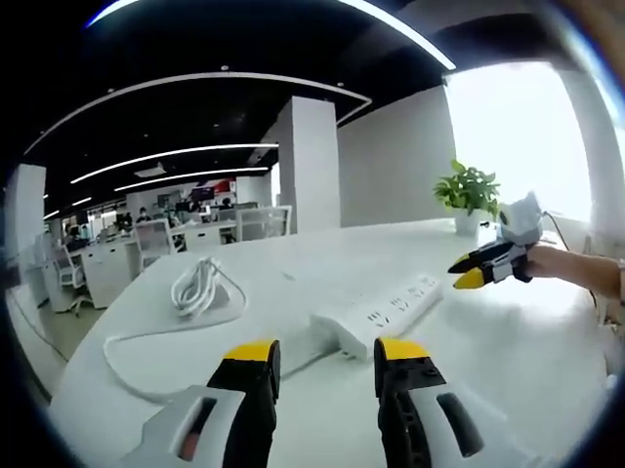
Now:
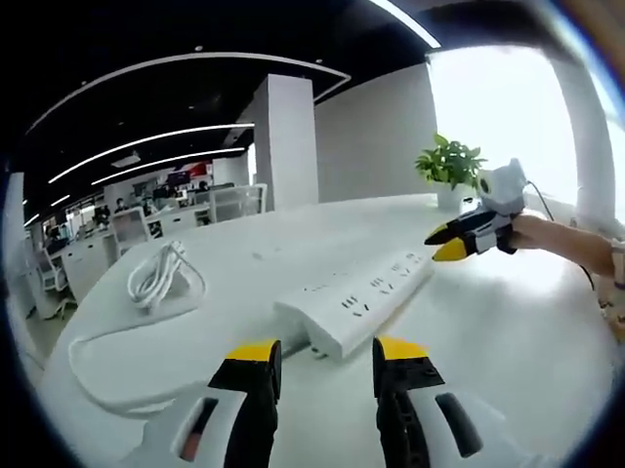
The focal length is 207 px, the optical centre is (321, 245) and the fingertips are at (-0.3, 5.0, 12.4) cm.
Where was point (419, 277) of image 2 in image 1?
[432, 297]
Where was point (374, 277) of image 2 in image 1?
[394, 297]
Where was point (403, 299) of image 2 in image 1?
[418, 315]
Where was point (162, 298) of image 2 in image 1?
[206, 308]
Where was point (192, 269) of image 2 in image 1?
[233, 284]
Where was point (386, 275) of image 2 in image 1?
[403, 295]
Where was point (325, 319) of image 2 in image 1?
[354, 327]
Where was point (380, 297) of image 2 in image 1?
[398, 313]
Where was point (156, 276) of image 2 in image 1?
[198, 288]
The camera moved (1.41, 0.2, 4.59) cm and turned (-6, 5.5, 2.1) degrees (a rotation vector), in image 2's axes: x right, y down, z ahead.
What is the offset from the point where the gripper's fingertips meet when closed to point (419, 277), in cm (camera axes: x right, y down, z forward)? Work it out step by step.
Same point in image 1: (432, 297)
Lens distortion: too large to triangulate
Estimated depth: about 23.4 cm
Right of the camera: about 12.1 cm
Down from the camera: about 3.9 cm
From the fingertips = (right, down, depth) - fingertips = (12.1, 3.9, 23.4) - (-0.3, 5.0, 12.4) = (12.4, -1.1, 11.0) cm
Between the fingers? no
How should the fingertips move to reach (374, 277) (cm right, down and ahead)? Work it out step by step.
Same point in image 1: (394, 297)
Lens distortion: small
With the camera's turn undone = (394, 297) rotated by (6, -5.5, -2.1) degrees = (373, 271)
Parallax in y = 271 - 277 = -6 px, too small to triangulate
Estimated depth: about 20.4 cm
Right of the camera: about 5.4 cm
Down from the camera: about 3.2 cm
From the fingertips = (right, down, depth) - fingertips = (5.4, 3.2, 20.4) - (-0.3, 5.0, 12.4) = (5.7, -1.8, 8.0) cm
Between the fingers? no
